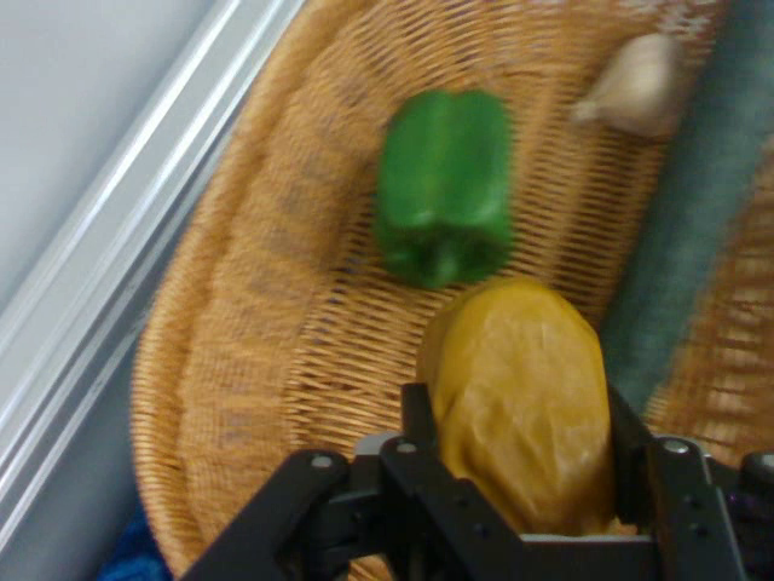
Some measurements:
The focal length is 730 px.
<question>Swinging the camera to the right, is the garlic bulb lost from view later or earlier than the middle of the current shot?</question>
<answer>later</answer>
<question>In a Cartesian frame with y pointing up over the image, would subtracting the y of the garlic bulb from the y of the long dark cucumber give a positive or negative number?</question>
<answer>negative</answer>
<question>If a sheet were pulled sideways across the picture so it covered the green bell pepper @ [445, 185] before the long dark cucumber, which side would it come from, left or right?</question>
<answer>left</answer>
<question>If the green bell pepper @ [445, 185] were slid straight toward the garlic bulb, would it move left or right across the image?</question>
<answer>right</answer>
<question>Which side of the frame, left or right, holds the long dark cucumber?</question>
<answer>right</answer>
